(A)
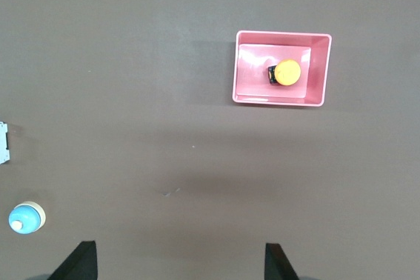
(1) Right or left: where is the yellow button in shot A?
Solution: Right.
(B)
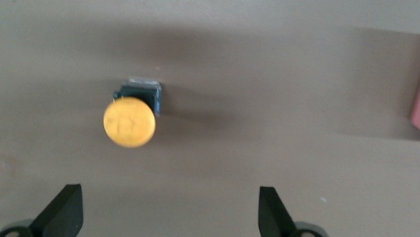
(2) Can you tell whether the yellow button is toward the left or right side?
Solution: Left.
